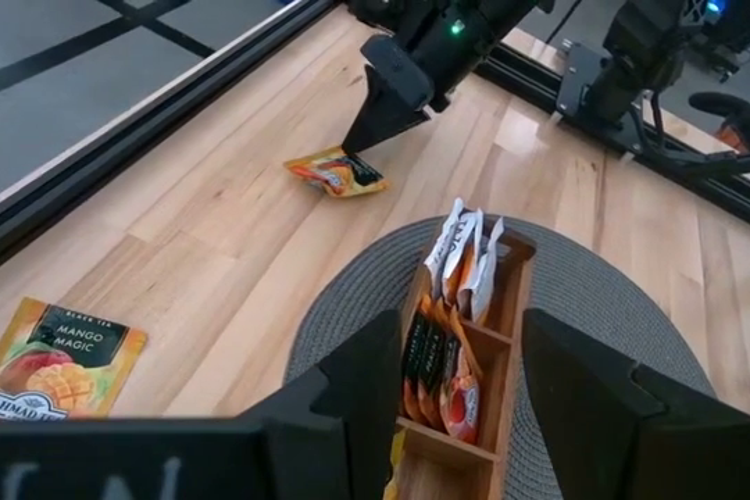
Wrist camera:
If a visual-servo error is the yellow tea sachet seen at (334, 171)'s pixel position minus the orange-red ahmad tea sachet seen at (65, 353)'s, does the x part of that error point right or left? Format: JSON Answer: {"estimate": "right"}
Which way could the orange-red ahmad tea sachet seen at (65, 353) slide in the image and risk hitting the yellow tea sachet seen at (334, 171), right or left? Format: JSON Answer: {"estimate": "right"}
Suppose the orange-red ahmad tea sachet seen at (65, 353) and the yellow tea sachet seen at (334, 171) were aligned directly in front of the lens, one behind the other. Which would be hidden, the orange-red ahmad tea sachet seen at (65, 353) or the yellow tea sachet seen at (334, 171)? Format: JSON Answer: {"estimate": "the yellow tea sachet"}
